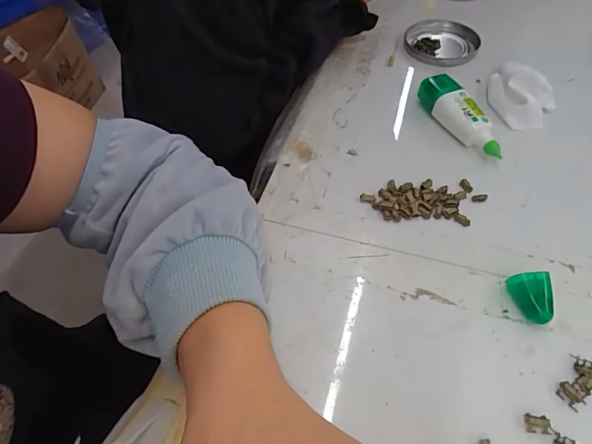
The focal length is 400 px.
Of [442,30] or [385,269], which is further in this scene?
[442,30]

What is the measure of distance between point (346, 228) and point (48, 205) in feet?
0.64

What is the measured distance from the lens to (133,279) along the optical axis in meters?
0.21

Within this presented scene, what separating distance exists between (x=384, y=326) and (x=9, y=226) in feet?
0.77

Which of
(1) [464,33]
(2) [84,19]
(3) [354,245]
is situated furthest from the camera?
(2) [84,19]

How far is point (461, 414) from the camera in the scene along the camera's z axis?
0.22 m

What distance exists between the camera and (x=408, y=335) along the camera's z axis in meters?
0.25

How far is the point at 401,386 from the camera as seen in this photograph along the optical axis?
228 millimetres

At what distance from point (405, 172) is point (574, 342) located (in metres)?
0.16

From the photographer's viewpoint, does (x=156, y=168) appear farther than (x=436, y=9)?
No

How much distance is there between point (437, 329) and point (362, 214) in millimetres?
97

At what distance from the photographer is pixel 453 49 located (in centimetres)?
43.5

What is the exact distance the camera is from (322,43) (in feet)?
1.33

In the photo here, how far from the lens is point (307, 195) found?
0.32 metres

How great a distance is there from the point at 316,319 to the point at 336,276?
35 mm

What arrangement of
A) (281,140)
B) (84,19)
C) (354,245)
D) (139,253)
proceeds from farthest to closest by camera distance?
(84,19) > (281,140) > (354,245) > (139,253)

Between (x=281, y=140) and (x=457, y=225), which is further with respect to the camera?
(x=281, y=140)

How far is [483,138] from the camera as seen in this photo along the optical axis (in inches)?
13.00

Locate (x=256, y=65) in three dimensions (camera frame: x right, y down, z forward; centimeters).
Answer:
(-3.7, -14.9, 37.9)

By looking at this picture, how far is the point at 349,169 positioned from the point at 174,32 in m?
0.19

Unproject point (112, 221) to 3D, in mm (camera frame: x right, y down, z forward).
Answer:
(-119, -1, 259)

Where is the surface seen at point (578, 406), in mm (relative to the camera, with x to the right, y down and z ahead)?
(156, 102, 217)

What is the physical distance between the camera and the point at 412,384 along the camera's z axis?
0.23m
